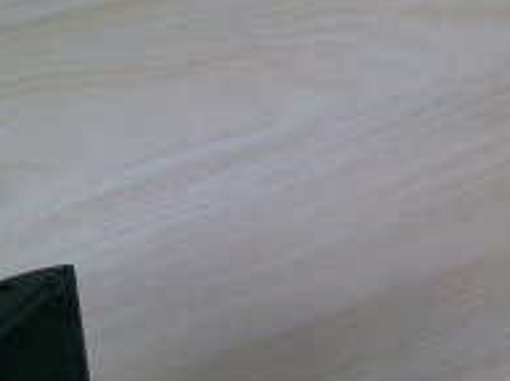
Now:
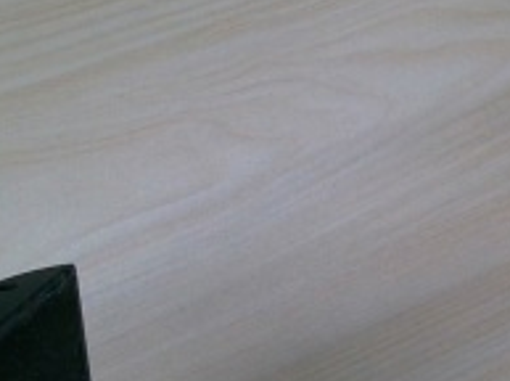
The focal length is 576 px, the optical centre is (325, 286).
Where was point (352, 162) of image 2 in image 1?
[413, 116]
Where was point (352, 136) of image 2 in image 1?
[415, 89]
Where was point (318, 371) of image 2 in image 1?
[367, 321]
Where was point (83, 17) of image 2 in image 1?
out of view
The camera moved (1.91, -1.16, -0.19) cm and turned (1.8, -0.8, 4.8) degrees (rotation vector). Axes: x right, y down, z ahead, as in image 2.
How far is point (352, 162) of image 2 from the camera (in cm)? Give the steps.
Match in image 1: (413, 116)
Lens distortion: small
Without the rotation = (413, 116) rotated by (-1.8, 0.8, -4.8) degrees = (407, 128)
Shift in x = 407 - 352 = 55 px
Pixels from centre = 407 - 325 = 82 px
Depth = (focal length * move right - pixels from centre * move ahead) / shift = (576 * 1.91 - 82 * (-0.19)) / 55 = (1100.16 - (-15.58)) / 55 = 1115.74 / 55 = 20.3 cm
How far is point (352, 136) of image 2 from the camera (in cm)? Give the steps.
Match in image 1: (415, 89)
Lens distortion: small
Without the rotation = (415, 89) rotated by (-1.8, 0.8, -4.8) degrees = (406, 102)
Shift in x = 406 - 352 = 54 px
Pixels from centre = 406 - 325 = 81 px
Depth = (focal length * move right - pixels from centre * move ahead) / shift = (576 * 1.91 - 81 * (-0.19)) / 54 = (1100.16 - (-15.39)) / 54 = 1115.55 / 54 = 20.7 cm
